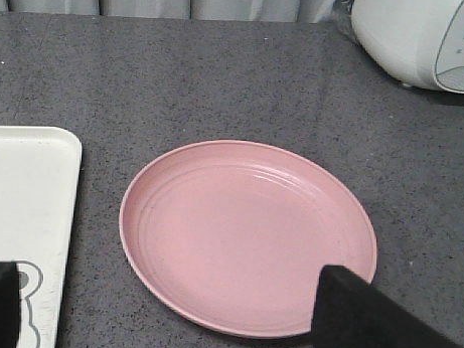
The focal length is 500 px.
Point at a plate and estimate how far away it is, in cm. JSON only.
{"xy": [234, 225], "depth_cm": 41.6}
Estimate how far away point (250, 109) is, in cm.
55.7
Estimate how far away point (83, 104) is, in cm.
54.6
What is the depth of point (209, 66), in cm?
62.2
